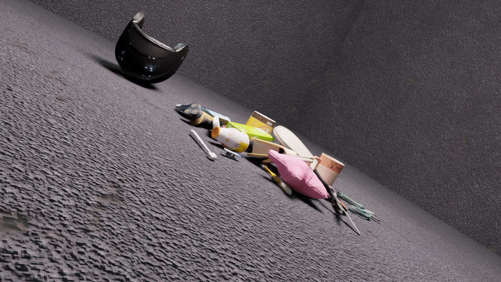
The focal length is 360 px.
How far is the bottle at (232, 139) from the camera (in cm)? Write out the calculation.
Edge pixels: (212, 129), (248, 146)
Physical size across the line of sight ≈ 11.0 cm
Size in the image = √((248 − 212)² + (146 − 129)²) = 40 px
Distance = focal length × physical size / size in the image = 360 × 11.0 / 40 = 99.0 cm
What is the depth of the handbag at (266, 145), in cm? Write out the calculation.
Edge pixels: (252, 150), (320, 159)
Physical size across the line of sight ≈ 20.4 cm
Size in the image = √((320 − 252)² + (159 − 150)²) = 69 px
Distance = focal length × physical size / size in the image = 360 × 20.4 / 69 = 106.4 cm
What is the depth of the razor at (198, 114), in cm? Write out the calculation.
Edge pixels: (188, 107), (210, 126)
Physical size across the line of sight ≈ 9.4 cm
Size in the image = √((210 − 188)² + (126 − 107)²) = 29 px
Distance = focal length × physical size / size in the image = 360 × 9.4 / 29 = 116.7 cm
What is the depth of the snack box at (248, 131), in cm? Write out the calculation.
Edge pixels: (226, 125), (274, 138)
Physical size across the line of sight ≈ 16.8 cm
Size in the image = √((274 − 226)² + (138 − 125)²) = 50 px
Distance = focal length × physical size / size in the image = 360 × 16.8 / 50 = 121.0 cm
